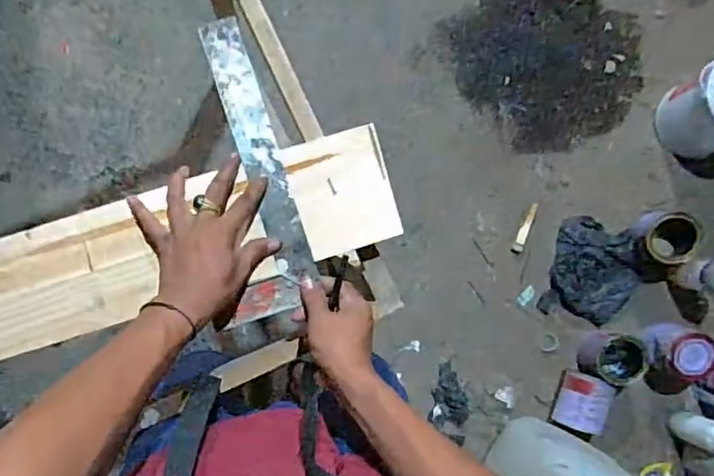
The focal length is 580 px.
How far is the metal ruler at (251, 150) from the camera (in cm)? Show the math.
Opposite edges: (214, 20), (301, 285)
Physical size ≈ 29.4 cm
Apparent size = sqrt((301 - 214)^2 + (285 - 20)^2) = 279 px
Depth = focal length * physical size / apparent size = 580 * 29.4 / 279 = 61.1 cm
